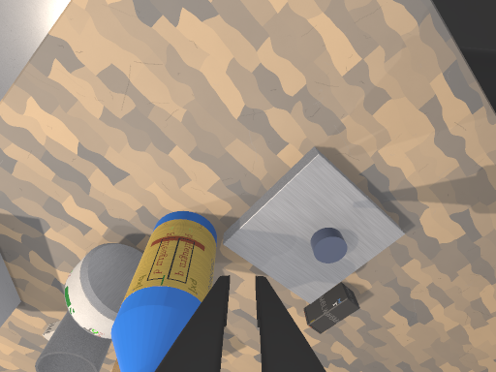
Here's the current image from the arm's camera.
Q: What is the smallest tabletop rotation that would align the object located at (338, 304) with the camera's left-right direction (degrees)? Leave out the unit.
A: 46
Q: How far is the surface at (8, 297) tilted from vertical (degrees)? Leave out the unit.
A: 0
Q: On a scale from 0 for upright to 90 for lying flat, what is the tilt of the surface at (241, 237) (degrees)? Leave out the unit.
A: 90
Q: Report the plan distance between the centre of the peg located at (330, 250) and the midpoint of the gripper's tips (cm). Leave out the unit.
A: 10.1
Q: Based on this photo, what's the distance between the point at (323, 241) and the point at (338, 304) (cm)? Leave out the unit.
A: 9.8
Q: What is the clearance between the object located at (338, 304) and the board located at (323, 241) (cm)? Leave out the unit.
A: 1.7
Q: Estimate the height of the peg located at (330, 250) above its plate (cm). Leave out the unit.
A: 1.5
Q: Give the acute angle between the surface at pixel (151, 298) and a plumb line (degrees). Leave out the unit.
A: 0
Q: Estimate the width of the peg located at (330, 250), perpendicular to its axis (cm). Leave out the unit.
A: 3.2
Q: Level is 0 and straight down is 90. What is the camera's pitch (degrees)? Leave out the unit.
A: 63
